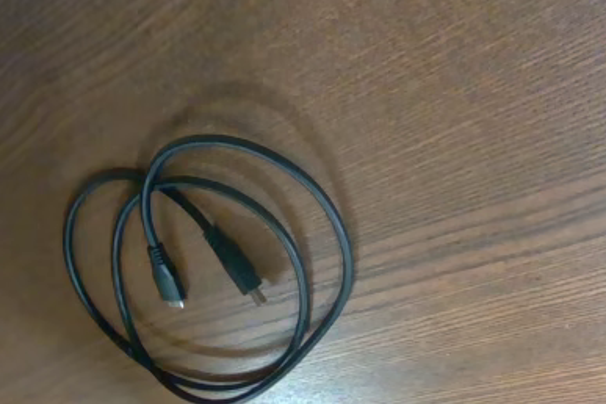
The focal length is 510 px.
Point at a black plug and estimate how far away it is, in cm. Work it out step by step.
Pixel: (235, 262)
Endpoints: (211, 226), (263, 303)
Apparent span = √((263 - 211)² + (303 - 226)²) = 93 px
Real span ≈ 5.4 cm
Depth = focal length × real span / apparent span = 510 × 5.4 / 93 = 29.6 cm
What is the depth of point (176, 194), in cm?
28.9
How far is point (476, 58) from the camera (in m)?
0.211
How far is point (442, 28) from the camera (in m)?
0.210
